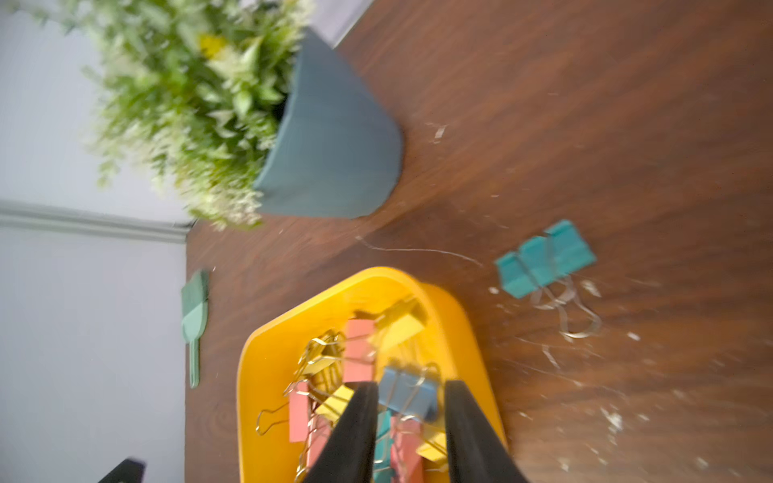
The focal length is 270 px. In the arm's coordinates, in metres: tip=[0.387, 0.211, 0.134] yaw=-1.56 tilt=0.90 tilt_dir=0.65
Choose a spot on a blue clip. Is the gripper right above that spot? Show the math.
Blue clip: pixel (565, 247)
Where the gripper would land: (503, 355)
Error right in the picture ≈ 0.045 m
Error up in the picture ≈ 0.063 m
Picture right, in the arm's axes = (cos(yaw), sin(yaw)) = (cos(-1.56), sin(-1.56)) = (0.011, -1.000)
Picture up, in the arm's axes = (-sin(yaw), cos(yaw)) = (1.000, 0.011)
Move = error right × picture right + error up × picture up = 0.045 × (0.011, -1.000) + 0.063 × (1.000, 0.011) = (0.063, -0.044) m
Target = tip + move = (0.387, 0.211) + (0.063, -0.044) = (0.450, 0.167) m
Length of the move = √(0.063² + (-0.044)²) = 0.077 m
Lined up (within 0.02 m)? 0.077 ≥ 0.02, so no
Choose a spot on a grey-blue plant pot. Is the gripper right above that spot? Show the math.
Grey-blue plant pot: pixel (331, 170)
Where the gripper would land: (503, 355)
Error right in the picture ≈ -0.082 m
Error up in the picture ≈ 0.116 m
Picture right, in the arm's axes = (cos(yaw), sin(yaw)) = (cos(-1.56), sin(-1.56)) = (0.011, -1.000)
Picture up, in the arm's axes = (-sin(yaw), cos(yaw)) = (1.000, 0.011)
Move = error right × picture right + error up × picture up = -0.082 × (0.011, -1.000) + 0.116 × (1.000, 0.011) = (0.115, 0.083) m
Target = tip + move = (0.387, 0.211) + (0.115, 0.083) = (0.502, 0.294) m
Length of the move = √(0.115² + 0.083²) = 0.142 m
Lined up (within 0.02 m)? 0.142 ≥ 0.02, so no
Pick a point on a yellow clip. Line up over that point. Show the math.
Yellow clip: pixel (331, 408)
Where the gripper would land: (503, 355)
Error right in the picture ≈ -0.160 m
Error up in the picture ≈ -0.059 m
Picture right, in the arm's axes = (cos(yaw), sin(yaw)) = (cos(-1.56), sin(-1.56)) = (0.011, -1.000)
Picture up, in the arm's axes = (-sin(yaw), cos(yaw)) = (1.000, 0.011)
Move = error right × picture right + error up × picture up = -0.160 × (0.011, -1.000) + (-0.059) × (1.000, 0.011) = (-0.061, 0.159) m
Target = tip + move = (0.387, 0.211) + (-0.061, 0.159) = (0.326, 0.370) m
Length of the move = √((-0.061)² + 0.159²) = 0.170 m
Lined up before the move (within 0.02 m)? 0.170 ≥ 0.02, so no
